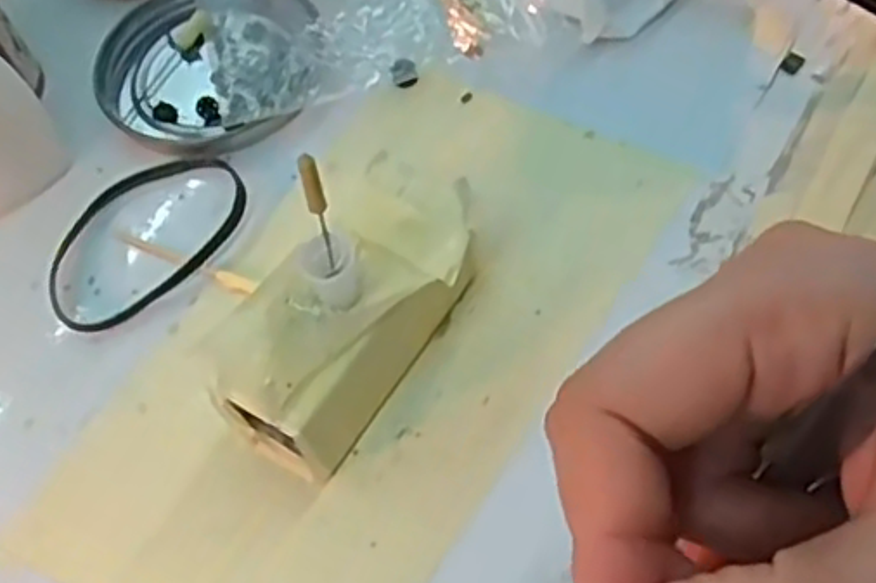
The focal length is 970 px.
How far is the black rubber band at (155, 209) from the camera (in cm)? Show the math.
Opposite edges: (52, 310), (233, 168)
Physical span ≈ 7.3 cm
Apparent span = √((233 - 52)² + (310 - 168)²) = 230 px
Distance from the camera = focal length × physical span / apparent span = 970 × 7.3 / 230 = 30.8 cm
